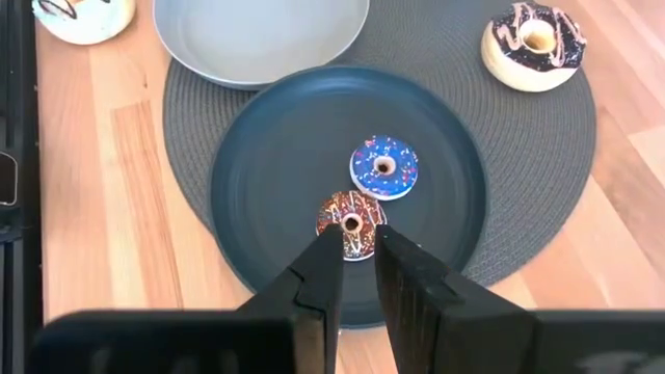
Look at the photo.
Question: Counting items across the picture from one side, which side, left or right, should you count from for the chocolate-iced donut at (534, 42) to be counted after the blue donut at (384, 159)?
Answer: Left

Question: After rotating the image 180 degrees, does the white donut at (84, 21) appear to the left of the chocolate-iced donut at (534, 42)?
Answer: No

Question: If I exchange the positions of the blue donut at (384, 159) and the white donut at (84, 21), which way does the blue donut at (384, 159) travel in this photo, right or left?
Answer: Left

Question: If someone viewed this photo upside down, would the white donut at (84, 21) look lower than the blue donut at (384, 159) to them?
Answer: Yes

